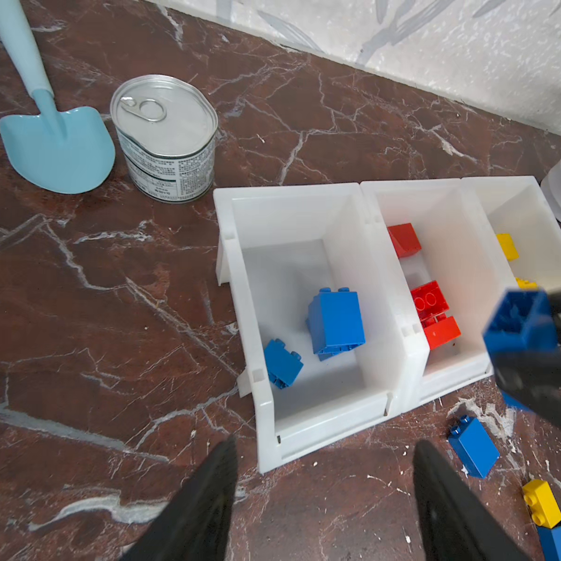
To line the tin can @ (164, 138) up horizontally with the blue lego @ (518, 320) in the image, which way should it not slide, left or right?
left

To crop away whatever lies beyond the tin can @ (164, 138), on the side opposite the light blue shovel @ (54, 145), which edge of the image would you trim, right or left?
right

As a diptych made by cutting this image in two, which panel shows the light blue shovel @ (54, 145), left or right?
left

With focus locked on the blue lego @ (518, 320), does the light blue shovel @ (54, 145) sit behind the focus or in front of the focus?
behind the focus

